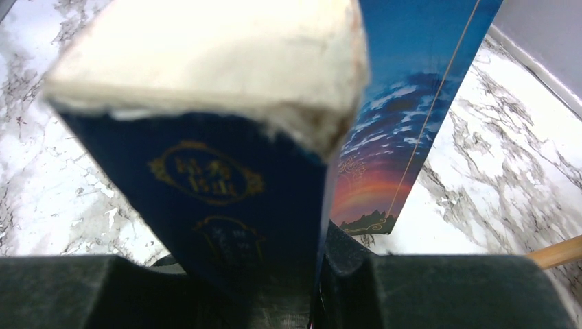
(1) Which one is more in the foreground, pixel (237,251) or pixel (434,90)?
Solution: pixel (237,251)
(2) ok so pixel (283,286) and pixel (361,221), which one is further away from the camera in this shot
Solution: pixel (361,221)
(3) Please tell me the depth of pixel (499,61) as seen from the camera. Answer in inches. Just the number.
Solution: 17.0
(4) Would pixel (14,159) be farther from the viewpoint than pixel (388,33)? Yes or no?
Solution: Yes.
